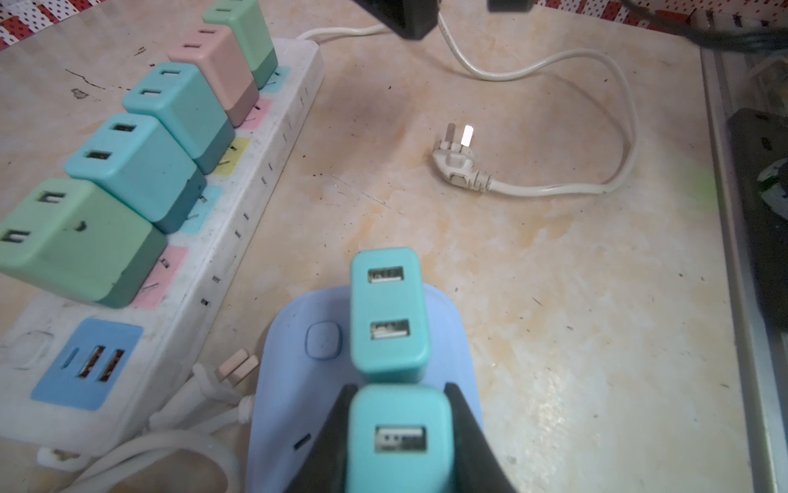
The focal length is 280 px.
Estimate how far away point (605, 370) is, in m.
0.155
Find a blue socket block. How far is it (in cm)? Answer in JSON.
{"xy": [173, 95], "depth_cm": 14.7}
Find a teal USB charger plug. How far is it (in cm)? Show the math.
Pixel: (390, 327)
Endpoints: (351, 315), (427, 315)
Size in the image = 427 - 351 = 76 px
Real size ≈ 2.2 cm
Distance = focal length × real size / size in the image = 280 × 2.2 / 76 = 8.1 cm
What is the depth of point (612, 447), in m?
0.138
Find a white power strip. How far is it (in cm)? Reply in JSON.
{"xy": [176, 324], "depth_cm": 13.7}
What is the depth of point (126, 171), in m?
0.128
